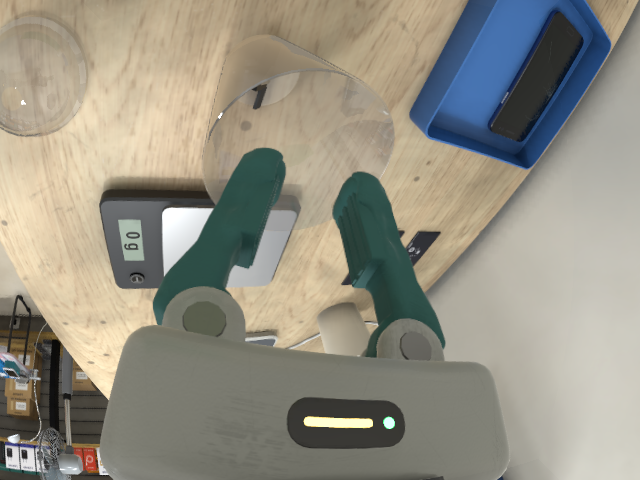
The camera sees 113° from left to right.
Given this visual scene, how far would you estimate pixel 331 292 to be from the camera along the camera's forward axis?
47.8 cm

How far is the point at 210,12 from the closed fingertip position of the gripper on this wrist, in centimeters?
14.1

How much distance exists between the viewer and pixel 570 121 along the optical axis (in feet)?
1.113

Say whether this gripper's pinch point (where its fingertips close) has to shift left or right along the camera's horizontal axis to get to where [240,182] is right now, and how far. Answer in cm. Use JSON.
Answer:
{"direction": "left", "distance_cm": 2.1}

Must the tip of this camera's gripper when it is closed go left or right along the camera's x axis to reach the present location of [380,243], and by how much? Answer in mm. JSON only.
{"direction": "right", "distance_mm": 22}

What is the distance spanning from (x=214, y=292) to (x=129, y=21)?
0.188 metres

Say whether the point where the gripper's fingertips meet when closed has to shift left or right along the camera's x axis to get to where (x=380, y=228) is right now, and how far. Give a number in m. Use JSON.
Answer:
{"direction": "right", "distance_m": 0.023}

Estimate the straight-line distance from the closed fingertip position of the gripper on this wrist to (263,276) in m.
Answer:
0.247

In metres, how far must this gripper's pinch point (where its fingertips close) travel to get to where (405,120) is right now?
0.192

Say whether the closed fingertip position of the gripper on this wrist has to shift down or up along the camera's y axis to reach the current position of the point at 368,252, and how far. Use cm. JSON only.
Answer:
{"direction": "down", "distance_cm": 2.5}

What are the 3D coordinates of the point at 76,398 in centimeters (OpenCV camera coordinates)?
(-177.2, 115.3, 168.5)

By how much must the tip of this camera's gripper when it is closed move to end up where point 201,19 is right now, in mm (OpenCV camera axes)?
(-70, -116, 38)

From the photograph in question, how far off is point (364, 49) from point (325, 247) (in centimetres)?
23.2

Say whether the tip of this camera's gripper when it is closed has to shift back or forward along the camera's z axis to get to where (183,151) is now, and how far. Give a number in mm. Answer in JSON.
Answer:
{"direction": "forward", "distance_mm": 109}

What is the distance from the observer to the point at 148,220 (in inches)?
9.69

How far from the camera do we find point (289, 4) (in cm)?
16.9

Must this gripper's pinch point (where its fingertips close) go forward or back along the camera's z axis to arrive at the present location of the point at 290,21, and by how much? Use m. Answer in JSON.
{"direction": "forward", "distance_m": 0.057}

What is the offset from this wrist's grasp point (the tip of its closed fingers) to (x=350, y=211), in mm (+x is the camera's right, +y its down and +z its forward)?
(14, 11, -11)

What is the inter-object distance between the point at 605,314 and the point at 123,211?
552 millimetres

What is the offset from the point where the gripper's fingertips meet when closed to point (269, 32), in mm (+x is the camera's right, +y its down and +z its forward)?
(-30, -115, 59)
